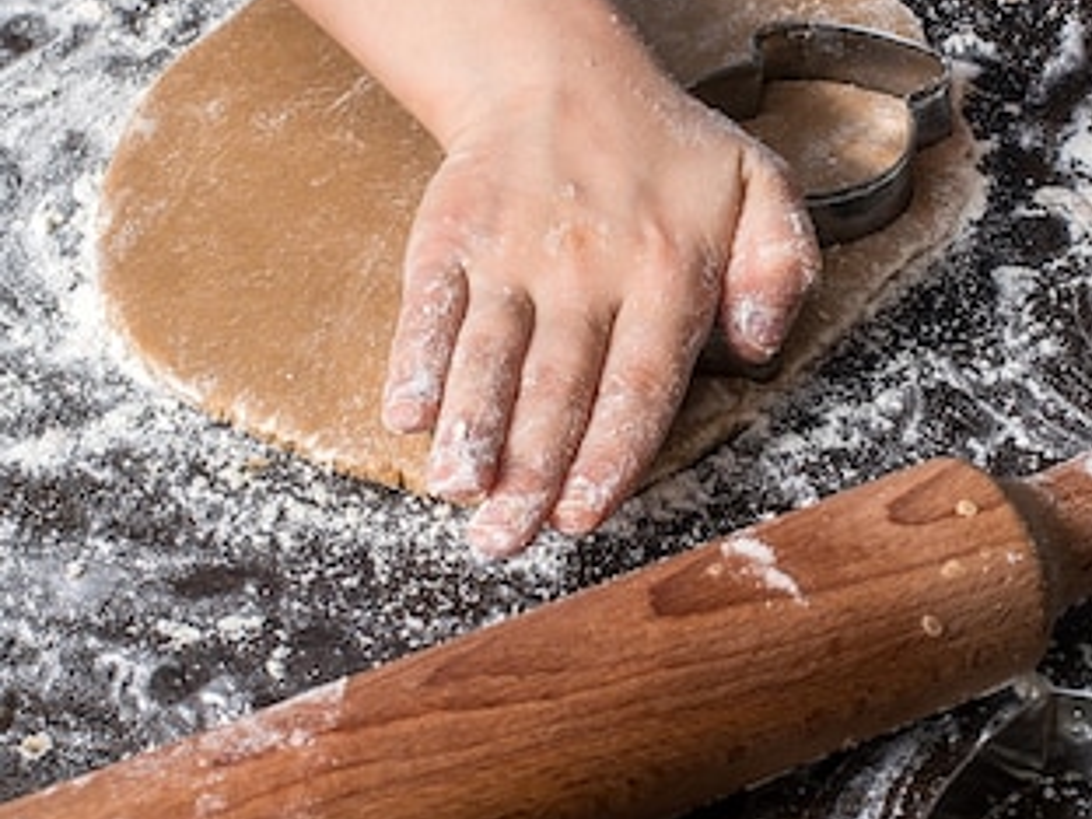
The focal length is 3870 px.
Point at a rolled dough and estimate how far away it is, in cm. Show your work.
Position in the image: (344, 183)
Opposite edges: (99, 281), (918, 36)
Apparent size = √((918 − 99)² + (281 − 36)²) = 855 px
Physical size ≈ 23.0 cm
Depth = focal length × physical size ÷ apparent size = 3870 × 23.0 ÷ 855 = 104.1 cm
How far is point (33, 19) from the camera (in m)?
1.114
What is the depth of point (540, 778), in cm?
84.7
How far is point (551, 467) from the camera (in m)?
0.939
